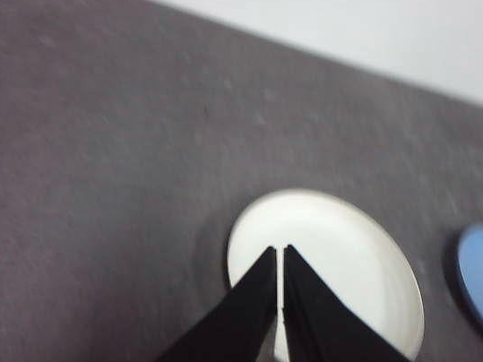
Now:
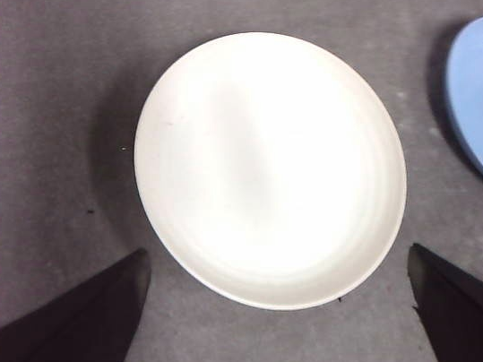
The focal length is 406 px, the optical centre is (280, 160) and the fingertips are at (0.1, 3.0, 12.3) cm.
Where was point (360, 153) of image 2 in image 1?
[388, 296]
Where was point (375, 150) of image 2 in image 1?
[400, 296]
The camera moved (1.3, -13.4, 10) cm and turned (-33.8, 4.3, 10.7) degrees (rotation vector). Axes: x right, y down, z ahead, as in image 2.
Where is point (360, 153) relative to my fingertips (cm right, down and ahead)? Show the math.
Match in image 1: (388, 296)
Lens distortion: small
Corrected for the turn = (388, 296) rotated by (33.8, -4.3, -10.7) degrees = (355, 31)
Parallax in y = 31 - 153 = -122 px
Pixels from centre = 31 - 160 = -129 px
Depth = (focal length * move down - pixels from centre * move ahead) / parallax = (406 * (-13.4) - (-129) * 10) / (-122) = (-5440.4 - (-1290)) / (-122) = -4150.4 / (-122) = 34.0 cm
Right of the camera = (x - centre x) * depth / focal length = (360 - 280) * 34.0 / 406 = 6.7 cm
Down from the camera = (y - centre y) * depth / focal length = (153 - 160) * 34.0 / 406 = -0.6 cm
Offset = (right, down, depth) - fingertips = (6.7, -0.6, 34.0) - (0.1, 3.0, 12.3) = (6.6, -3.6, 21.7) cm
If I closed now, would that point be between the fingertips? no
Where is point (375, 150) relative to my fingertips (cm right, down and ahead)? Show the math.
Match in image 1: (400, 296)
Lens distortion: small
Corrected for the turn = (400, 296) rotated by (33.8, -4.3, -10.7) degrees = (367, 28)
Parallax in y = 28 - 150 = -122 px
Pixels from centre = 28 - 160 = -132 px
Depth = (focal length * move down - pixels from centre * move ahead) / parallax = (406 * (-13.4) - (-132) * 10) / (-122) = (-5440.4 - (-1320)) / (-122) = -4120.4 / (-122) = 33.8 cm
Right of the camera = (x - centre x) * depth / focal length = (375 - 280) * 33.8 / 406 = 7.9 cm
Down from the camera = (y - centre y) * depth / focal length = (150 - 160) * 33.8 / 406 = -0.8 cm
Offset = (right, down, depth) - fingertips = (7.9, -0.8, 33.8) - (0.1, 3.0, 12.3) = (7.8, -3.8, 21.5) cm
If I closed now, would that point be between the fingertips? no
